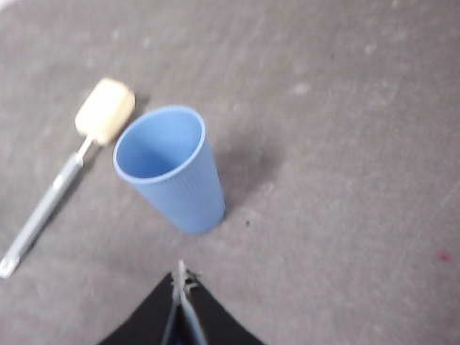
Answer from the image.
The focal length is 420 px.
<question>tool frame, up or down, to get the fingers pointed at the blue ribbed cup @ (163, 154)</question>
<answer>down</answer>
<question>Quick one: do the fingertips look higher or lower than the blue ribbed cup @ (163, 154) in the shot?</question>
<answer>lower</answer>
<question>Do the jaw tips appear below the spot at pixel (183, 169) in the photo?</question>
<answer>yes</answer>
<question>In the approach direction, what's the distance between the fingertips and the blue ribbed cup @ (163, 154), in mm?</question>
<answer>281</answer>
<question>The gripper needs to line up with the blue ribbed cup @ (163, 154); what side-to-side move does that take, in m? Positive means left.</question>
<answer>0.015</answer>
